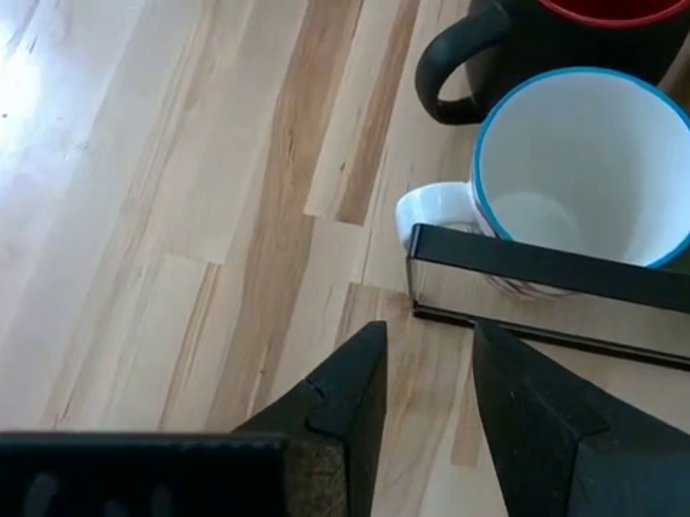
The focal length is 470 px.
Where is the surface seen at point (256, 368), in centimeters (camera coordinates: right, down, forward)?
(-5.7, 7.2, 31.1)

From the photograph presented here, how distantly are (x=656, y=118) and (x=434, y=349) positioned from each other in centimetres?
18.3

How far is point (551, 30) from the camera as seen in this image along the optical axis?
0.187m

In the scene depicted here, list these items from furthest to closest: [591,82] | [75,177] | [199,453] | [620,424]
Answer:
[75,177] > [591,82] > [620,424] > [199,453]

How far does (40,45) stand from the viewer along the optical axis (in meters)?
0.402

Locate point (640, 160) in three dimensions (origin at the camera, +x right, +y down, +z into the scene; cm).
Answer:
(12.2, -4.1, 18.0)

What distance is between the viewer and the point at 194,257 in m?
0.337

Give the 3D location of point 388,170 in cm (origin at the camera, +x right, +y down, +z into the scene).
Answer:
(3.2, -6.3, 33.3)

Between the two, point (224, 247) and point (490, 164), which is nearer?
point (490, 164)

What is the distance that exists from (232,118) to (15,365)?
226 mm

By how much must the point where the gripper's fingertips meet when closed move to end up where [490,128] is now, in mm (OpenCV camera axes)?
(32, -68, 60)

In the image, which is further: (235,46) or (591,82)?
(235,46)

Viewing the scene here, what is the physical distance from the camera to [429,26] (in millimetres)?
359

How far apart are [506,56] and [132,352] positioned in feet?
0.956

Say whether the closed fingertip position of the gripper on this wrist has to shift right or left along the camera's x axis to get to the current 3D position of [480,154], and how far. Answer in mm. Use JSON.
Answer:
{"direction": "right", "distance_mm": 28}

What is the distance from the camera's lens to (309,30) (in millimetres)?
373

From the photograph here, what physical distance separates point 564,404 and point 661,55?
202 millimetres

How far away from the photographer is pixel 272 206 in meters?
0.339

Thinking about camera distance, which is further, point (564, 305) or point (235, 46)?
point (235, 46)

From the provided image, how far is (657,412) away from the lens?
266mm

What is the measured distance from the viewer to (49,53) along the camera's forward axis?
1.308 feet

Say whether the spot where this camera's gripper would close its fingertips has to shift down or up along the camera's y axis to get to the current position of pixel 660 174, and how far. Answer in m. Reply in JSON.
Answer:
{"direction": "up", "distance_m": 0.054}

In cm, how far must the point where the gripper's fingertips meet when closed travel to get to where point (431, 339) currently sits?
19.7

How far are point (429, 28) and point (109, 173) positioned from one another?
26.6cm

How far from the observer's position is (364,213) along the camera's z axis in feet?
1.075

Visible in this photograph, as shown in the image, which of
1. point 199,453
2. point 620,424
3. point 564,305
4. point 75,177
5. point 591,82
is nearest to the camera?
point 199,453

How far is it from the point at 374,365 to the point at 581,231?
0.210 meters
